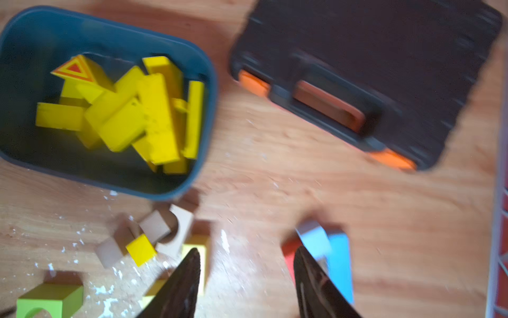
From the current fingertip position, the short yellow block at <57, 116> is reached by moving 25.2 cm left, 2.7 cm up and 16.3 cm forward.
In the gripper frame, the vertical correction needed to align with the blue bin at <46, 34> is 11.5 cm up.
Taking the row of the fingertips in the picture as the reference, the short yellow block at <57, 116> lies above it.
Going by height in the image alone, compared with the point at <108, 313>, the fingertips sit higher.
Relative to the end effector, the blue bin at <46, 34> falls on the left.
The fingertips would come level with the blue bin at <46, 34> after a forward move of 19.6 cm.
